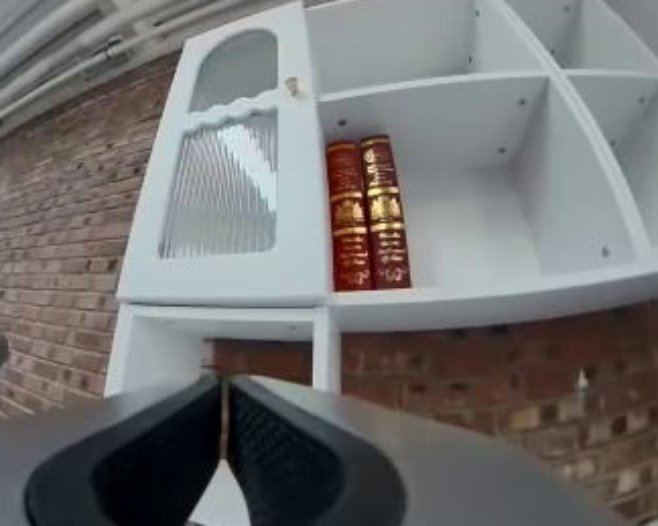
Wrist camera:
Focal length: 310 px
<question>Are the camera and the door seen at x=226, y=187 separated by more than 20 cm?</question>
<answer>Yep.</answer>
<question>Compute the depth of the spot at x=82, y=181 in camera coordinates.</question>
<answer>About 93.1 cm.</answer>
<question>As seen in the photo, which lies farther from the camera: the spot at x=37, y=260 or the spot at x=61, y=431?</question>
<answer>The spot at x=37, y=260.</answer>
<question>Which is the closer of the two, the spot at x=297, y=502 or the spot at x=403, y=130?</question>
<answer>The spot at x=297, y=502.</answer>
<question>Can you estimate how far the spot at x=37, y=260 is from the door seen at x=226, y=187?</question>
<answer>About 103.9 cm.</answer>
